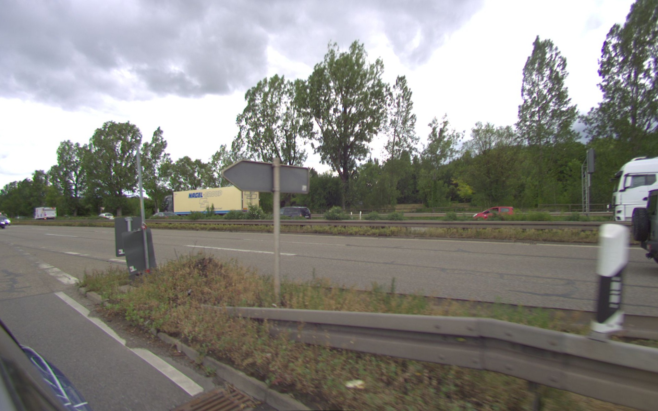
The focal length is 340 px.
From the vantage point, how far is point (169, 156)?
78.8 m

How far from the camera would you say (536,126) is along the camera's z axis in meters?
38.0

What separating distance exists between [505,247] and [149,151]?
77.4 metres

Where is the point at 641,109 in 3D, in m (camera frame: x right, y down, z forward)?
(27.46, -8.00, 29.53)

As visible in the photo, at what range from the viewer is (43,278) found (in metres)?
8.07

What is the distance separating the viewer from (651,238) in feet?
21.4

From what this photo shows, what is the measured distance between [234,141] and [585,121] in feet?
164

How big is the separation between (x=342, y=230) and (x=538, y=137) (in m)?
29.4

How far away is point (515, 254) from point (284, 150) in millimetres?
47295

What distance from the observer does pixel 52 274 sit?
851cm

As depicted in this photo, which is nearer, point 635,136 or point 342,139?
point 635,136

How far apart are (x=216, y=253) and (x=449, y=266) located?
25.7 feet

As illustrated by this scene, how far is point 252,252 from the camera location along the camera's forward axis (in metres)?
11.8

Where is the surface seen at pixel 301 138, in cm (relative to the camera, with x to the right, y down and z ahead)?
(-373, -1042, 5557)

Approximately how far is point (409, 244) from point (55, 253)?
546 inches

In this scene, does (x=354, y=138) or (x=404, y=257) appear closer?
(x=404, y=257)

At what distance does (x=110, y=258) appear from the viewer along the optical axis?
37.2ft

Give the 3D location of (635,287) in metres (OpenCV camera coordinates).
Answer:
(5.23, 1.36, 5.75)

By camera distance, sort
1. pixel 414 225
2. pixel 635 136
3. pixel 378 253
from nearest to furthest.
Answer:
pixel 378 253 → pixel 414 225 → pixel 635 136

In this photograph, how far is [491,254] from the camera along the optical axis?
1012 centimetres

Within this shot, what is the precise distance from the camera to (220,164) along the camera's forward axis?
66345mm

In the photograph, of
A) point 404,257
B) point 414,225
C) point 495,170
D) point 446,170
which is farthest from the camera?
point 446,170

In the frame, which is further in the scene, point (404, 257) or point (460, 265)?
point (404, 257)
